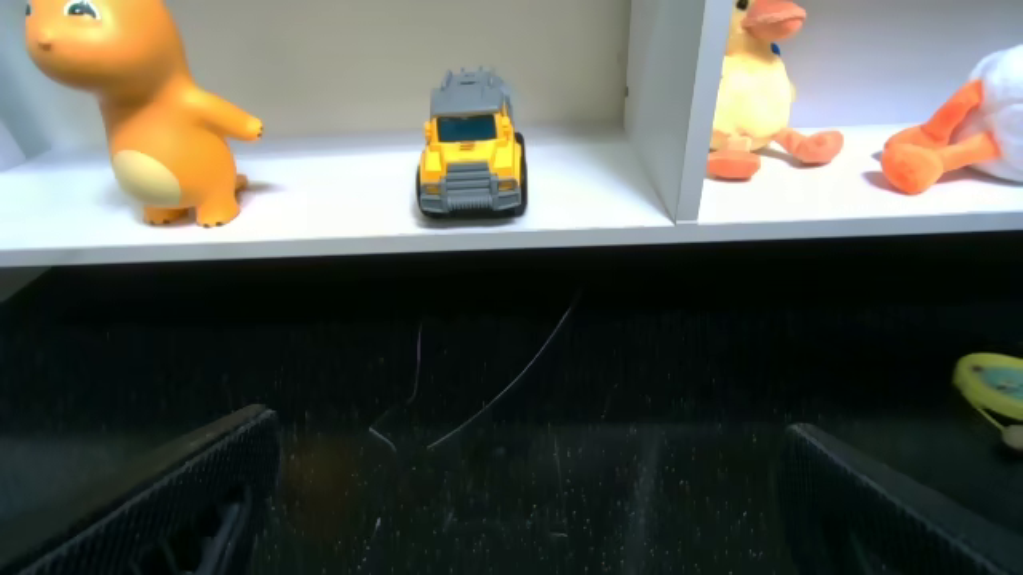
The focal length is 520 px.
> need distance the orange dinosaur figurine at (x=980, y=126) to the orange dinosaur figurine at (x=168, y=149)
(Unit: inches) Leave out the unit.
18.0
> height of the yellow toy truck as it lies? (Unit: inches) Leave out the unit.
2.7
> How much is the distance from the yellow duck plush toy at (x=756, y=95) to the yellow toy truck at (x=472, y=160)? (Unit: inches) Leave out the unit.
7.6
